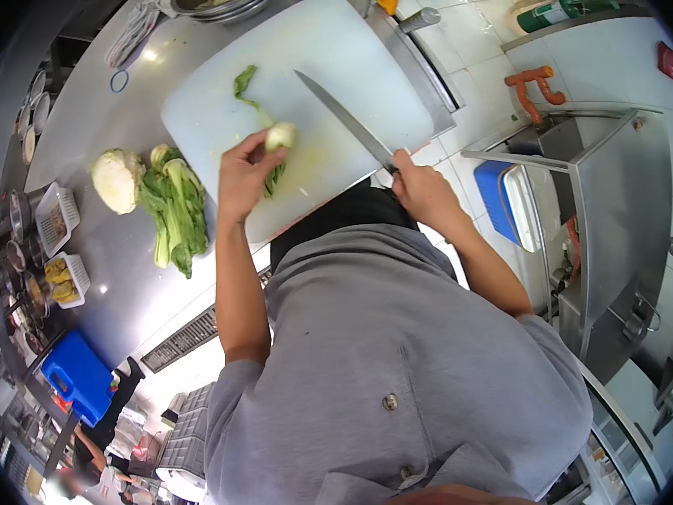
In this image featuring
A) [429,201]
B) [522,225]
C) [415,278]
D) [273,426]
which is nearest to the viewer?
[273,426]

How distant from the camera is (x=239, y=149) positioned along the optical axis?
0.988 feet

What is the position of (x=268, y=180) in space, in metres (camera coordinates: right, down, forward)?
(-0.105, -0.111, 0.379)

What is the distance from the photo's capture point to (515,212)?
1001mm

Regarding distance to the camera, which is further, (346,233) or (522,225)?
(522,225)

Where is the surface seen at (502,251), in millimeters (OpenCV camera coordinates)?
(1125, -13, 1496)

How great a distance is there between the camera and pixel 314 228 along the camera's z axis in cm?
57.2

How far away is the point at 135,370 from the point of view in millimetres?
1727

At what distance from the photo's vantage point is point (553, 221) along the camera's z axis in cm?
98.0

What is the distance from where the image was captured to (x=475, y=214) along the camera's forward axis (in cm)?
136.0

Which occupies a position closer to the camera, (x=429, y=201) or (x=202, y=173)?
(x=429, y=201)

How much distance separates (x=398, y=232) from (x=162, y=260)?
45.3cm

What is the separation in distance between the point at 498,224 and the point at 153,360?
289.7 centimetres

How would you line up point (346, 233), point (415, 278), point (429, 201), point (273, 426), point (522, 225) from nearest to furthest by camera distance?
point (273, 426) → point (415, 278) → point (429, 201) → point (346, 233) → point (522, 225)

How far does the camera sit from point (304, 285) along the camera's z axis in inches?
13.42

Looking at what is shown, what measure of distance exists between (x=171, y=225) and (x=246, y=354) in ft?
0.87

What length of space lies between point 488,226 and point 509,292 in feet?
4.18

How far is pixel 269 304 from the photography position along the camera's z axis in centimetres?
43.2

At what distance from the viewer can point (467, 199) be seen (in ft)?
4.37

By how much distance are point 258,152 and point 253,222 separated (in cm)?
12.6

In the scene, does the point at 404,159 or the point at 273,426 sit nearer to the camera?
the point at 273,426

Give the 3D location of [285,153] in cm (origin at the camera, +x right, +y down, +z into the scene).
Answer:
(-6.9, -13.4, 32.7)

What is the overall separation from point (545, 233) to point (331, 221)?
1.19m
